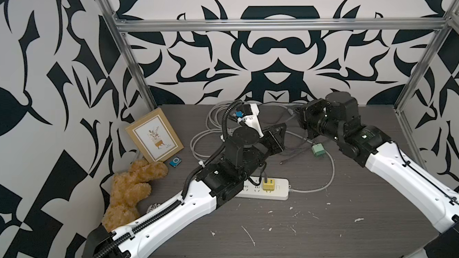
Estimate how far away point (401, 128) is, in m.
1.187
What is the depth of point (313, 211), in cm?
90.9
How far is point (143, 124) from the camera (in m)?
0.946
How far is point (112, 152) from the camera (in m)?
0.958
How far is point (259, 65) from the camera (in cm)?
109.5
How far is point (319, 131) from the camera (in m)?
0.649
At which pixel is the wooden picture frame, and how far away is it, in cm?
(152, 135), 98.5 cm
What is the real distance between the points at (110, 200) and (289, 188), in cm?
60.9
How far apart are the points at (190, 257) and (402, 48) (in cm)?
109.4
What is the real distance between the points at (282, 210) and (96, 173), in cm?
63.9
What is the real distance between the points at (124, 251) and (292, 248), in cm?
55.9
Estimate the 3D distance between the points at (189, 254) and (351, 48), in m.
0.957
